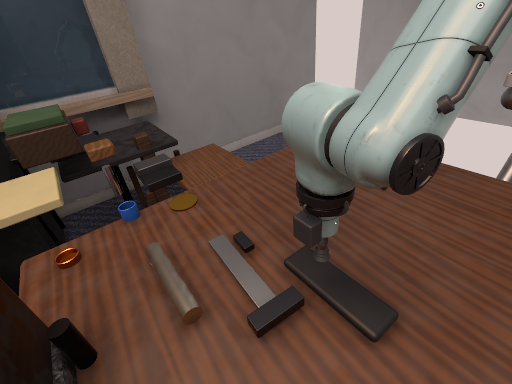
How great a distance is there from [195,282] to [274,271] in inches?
5.47

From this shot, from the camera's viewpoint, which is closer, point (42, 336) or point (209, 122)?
point (42, 336)

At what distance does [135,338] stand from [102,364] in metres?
0.047

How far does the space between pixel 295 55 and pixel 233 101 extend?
0.869 m

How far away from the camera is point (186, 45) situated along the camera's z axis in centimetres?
206.6

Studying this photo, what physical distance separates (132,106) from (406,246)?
6.413 ft

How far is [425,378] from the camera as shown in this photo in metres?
0.307

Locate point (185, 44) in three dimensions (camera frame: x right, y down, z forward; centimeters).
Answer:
(-55.4, -115.9, 205.9)

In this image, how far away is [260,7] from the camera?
7.568ft

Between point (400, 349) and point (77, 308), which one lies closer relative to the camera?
point (400, 349)

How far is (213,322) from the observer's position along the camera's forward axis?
1.284 feet

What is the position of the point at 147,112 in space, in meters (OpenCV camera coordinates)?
(-0.809, -0.593, 1.956)

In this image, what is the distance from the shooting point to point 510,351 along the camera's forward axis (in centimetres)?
32.1

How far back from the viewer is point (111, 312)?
0.423 meters

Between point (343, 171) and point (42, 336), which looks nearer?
point (343, 171)

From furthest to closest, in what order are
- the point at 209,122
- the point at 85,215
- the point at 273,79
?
the point at 273,79 > the point at 209,122 > the point at 85,215

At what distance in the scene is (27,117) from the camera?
3.227ft

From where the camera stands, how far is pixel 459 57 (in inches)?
6.77

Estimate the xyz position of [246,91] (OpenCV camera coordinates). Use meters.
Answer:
(-0.092, -0.978, 2.552)

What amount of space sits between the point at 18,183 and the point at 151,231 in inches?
21.43

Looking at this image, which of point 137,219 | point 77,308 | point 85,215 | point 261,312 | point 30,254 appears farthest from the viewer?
point 85,215

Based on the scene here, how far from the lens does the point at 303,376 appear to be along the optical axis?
321 millimetres

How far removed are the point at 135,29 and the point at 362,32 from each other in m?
2.766
